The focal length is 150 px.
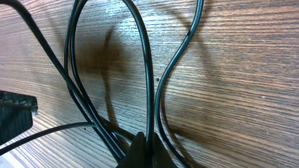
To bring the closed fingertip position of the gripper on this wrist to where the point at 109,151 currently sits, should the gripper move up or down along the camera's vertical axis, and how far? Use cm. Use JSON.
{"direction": "down", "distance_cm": 2.9}

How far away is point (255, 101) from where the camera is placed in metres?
0.077

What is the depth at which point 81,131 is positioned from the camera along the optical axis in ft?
0.524

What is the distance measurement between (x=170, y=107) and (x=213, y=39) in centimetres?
5.0

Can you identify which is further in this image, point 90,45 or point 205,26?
point 90,45

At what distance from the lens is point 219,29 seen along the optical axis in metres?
0.081

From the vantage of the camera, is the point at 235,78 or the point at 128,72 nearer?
the point at 235,78

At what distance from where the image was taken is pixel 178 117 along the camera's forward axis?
101mm

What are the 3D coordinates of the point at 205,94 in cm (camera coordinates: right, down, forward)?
(3.4, 0.6, 9.0)

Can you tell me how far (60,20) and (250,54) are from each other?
0.549 feet

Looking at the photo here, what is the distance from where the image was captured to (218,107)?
8.7 centimetres

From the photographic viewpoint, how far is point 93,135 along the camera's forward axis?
5.92 inches

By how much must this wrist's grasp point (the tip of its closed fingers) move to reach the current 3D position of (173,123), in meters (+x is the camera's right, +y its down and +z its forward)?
(0.017, -0.008, 0.008)

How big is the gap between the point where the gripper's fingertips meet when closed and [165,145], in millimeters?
21

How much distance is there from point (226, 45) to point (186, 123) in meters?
0.052

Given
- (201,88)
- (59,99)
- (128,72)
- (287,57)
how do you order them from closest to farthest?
(287,57)
(201,88)
(128,72)
(59,99)

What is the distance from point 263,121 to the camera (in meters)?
0.077

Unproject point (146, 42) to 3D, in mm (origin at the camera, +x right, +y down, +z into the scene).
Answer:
(-1, -22, 83)

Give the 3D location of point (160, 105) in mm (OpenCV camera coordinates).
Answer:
(9, 15, 106)

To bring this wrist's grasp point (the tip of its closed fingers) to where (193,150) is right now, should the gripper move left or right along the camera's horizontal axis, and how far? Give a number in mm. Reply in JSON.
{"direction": "right", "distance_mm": 30}

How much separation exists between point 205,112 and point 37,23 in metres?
0.203

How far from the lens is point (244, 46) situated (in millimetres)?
77

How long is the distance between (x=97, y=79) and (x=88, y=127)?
5.3 cm

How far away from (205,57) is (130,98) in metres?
0.063

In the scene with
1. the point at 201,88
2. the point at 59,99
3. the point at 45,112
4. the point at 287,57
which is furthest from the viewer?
the point at 45,112

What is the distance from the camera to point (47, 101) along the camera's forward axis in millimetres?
188

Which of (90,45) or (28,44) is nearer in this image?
(90,45)
